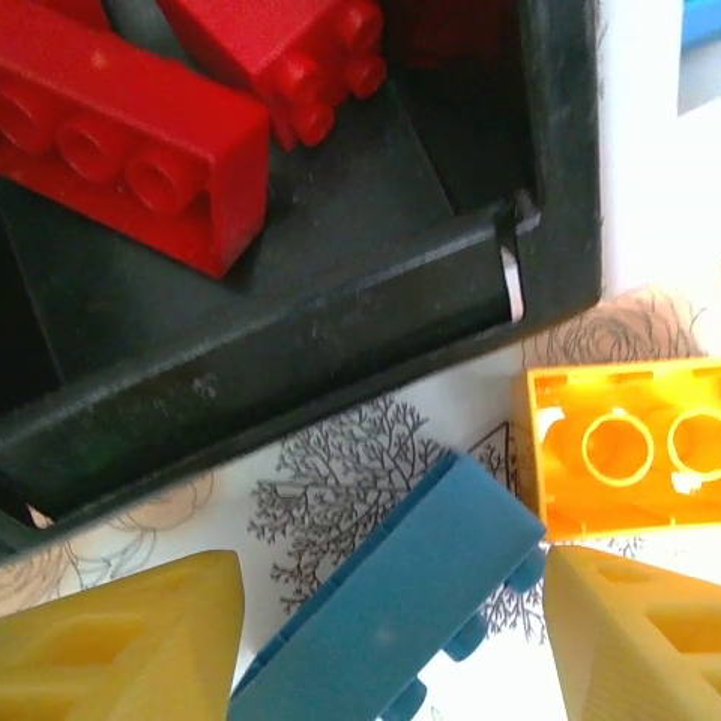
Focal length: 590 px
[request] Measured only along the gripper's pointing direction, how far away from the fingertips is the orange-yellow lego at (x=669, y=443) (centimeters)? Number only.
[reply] 2.3
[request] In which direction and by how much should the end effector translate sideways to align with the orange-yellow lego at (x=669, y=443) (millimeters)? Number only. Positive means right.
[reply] 52
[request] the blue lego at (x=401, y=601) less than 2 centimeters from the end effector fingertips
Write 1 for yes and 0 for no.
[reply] 1
